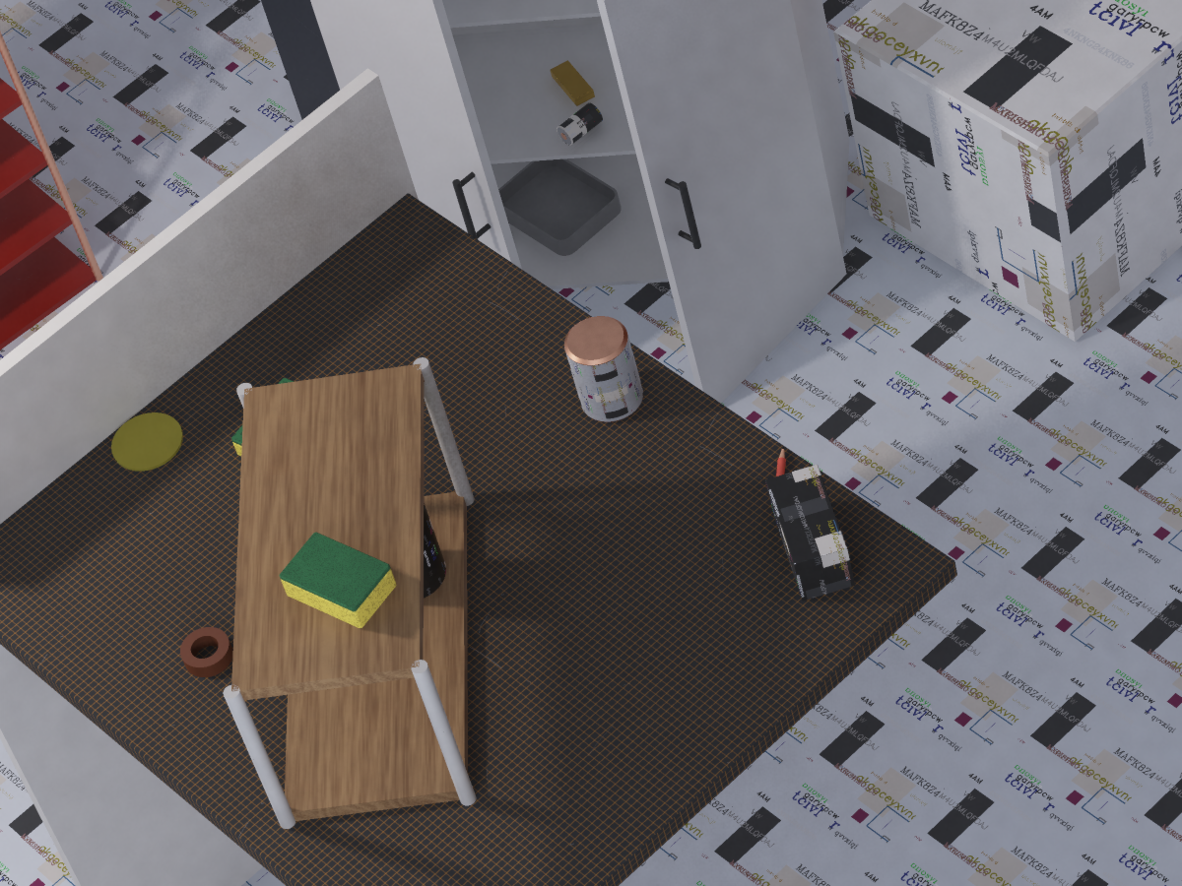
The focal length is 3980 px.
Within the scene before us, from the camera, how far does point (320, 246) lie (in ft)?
15.87

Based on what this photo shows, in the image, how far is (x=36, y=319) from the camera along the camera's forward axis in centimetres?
611.4

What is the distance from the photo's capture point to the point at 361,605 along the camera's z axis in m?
4.15

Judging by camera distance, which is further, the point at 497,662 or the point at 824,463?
the point at 824,463

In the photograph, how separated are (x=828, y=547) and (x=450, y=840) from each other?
0.52 m

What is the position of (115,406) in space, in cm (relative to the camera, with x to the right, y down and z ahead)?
(-56.4, -4.4, 472.0)

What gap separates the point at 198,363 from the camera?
15.700 ft

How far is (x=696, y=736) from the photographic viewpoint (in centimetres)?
429.5

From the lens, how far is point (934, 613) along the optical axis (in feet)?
17.86

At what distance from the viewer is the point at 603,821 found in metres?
4.25

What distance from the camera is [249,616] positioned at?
420.2cm

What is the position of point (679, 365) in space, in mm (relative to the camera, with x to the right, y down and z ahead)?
(129, -113, 5819)

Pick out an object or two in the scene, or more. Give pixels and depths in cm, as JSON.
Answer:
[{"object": "sponge", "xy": [338, 580], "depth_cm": 416.4}]

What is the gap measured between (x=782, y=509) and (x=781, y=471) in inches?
4.71

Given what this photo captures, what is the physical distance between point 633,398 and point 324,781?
59.9 cm

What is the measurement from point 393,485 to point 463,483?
263mm

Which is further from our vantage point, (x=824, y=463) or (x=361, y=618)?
(x=824, y=463)

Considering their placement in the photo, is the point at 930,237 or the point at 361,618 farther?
the point at 930,237
